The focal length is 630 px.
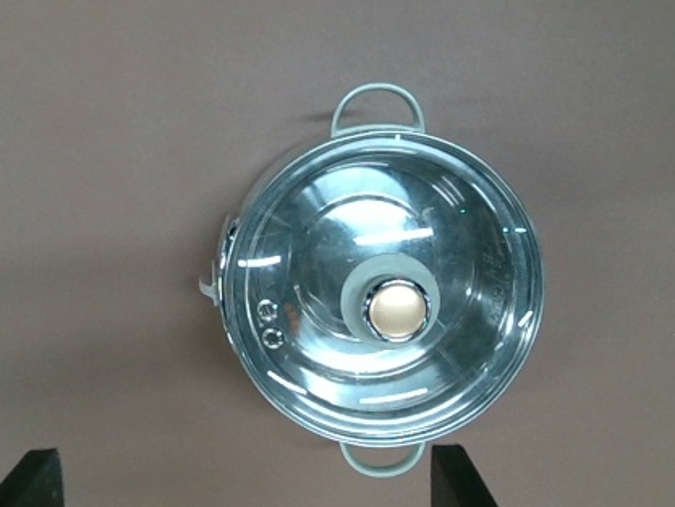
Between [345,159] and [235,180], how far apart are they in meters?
0.145

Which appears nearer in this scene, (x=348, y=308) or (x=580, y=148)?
(x=348, y=308)

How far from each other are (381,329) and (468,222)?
153mm

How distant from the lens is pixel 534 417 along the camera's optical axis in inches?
24.99

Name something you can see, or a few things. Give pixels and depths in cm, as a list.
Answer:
- pot (381, 308): 41.9 cm

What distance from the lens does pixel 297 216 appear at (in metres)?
0.548

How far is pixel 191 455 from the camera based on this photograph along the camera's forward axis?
61.0 cm

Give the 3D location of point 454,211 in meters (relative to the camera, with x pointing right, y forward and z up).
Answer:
(0.097, 0.536, 0.036)

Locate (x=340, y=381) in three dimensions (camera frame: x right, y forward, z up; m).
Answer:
(0.002, 0.532, -0.107)

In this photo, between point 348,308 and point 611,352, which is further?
point 611,352

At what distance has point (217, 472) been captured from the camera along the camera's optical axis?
0.614m

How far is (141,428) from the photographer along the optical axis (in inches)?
23.67

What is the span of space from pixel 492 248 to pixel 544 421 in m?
0.227

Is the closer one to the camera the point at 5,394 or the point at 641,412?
the point at 5,394

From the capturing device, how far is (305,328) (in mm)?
547

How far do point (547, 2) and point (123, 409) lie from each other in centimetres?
55.2

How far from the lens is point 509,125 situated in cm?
59.2

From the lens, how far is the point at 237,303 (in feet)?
1.539
